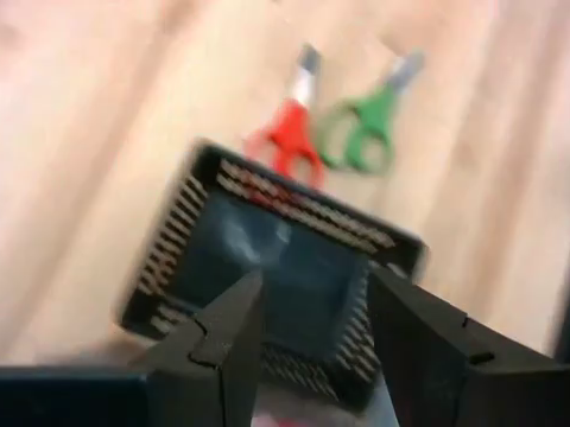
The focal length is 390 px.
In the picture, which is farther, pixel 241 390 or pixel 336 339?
pixel 336 339

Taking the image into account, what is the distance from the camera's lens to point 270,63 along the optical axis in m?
0.288

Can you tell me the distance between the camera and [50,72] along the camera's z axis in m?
0.255

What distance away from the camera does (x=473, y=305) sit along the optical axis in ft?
0.993

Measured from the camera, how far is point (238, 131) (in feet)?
0.910

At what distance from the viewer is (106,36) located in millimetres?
265

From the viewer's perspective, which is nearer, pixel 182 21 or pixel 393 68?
pixel 182 21

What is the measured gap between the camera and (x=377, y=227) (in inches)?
9.46

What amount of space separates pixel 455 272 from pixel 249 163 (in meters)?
0.190

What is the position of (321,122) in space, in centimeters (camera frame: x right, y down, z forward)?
(2.7, -6.8, 29.1)

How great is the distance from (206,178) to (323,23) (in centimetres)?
16.2

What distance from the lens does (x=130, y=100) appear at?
264 millimetres

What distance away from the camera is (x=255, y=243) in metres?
0.269

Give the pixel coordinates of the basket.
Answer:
(270, 279)

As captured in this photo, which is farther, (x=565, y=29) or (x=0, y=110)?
(x=565, y=29)

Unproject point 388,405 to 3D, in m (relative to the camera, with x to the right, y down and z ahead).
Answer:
(0.066, 0.123, 0.244)

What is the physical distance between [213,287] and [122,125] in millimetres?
127

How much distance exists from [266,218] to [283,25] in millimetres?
150
